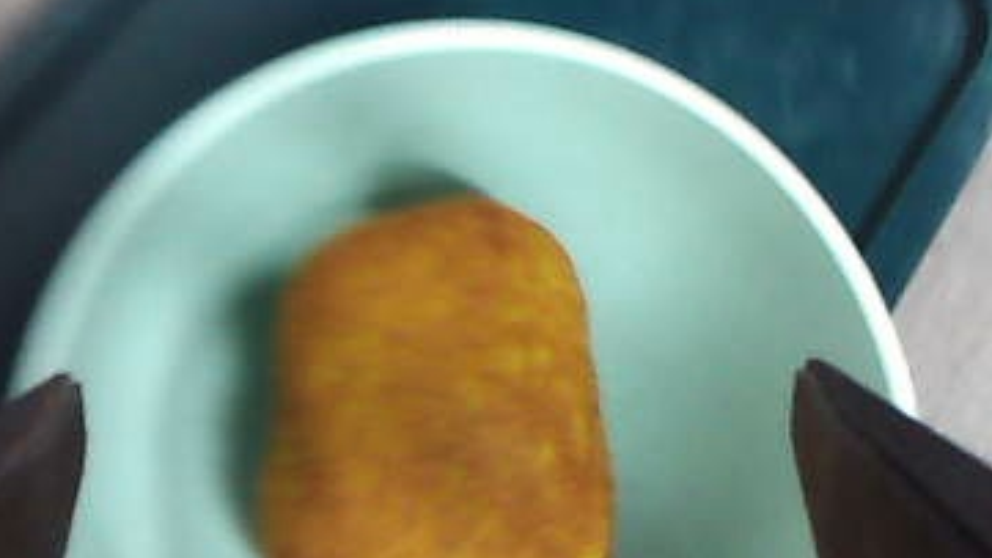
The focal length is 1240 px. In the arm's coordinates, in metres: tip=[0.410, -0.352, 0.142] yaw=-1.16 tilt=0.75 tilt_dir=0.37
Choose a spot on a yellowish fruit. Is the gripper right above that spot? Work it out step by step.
Yellowish fruit: pixel (438, 441)
Where the gripper would land: (436, 472)
Gap right in the image ≈ 0.001 m
Gap up in the image ≈ 0.004 m
Image right, in the arm's axes = (cos(yaw), sin(yaw)) = (cos(-1.16), sin(-1.16)) = (0.399, -0.917)
Image up, in the arm's axes = (-sin(yaw), cos(yaw)) = (0.917, 0.399)
Move = gap right × image right + gap up × image up = 0.001 × (0.399, -0.917) + 0.004 × (0.917, 0.399) = (0.004, 0.001) m
New position = tip + move = (0.410, -0.352) + (0.004, 0.001) = (0.414, -0.351) m
Distance to move = √(0.004² + 0.001²) = 0.004 m
Lined up (within 0.02 m)? 0.004 < 0.02, so yes
